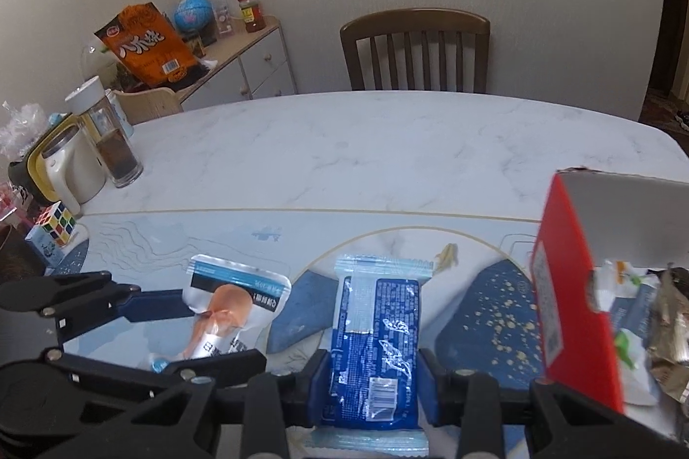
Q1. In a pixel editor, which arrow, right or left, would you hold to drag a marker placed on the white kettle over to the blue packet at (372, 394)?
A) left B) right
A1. B)

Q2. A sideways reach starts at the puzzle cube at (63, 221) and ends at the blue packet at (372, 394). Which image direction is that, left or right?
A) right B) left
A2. A)

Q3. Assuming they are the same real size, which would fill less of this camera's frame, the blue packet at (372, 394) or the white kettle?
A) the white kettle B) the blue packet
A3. A)

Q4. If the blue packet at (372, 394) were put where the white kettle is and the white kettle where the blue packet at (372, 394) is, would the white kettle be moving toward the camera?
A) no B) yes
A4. B)

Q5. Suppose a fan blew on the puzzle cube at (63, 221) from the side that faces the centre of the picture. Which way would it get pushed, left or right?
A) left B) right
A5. A)

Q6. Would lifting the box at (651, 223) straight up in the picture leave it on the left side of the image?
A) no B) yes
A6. A)

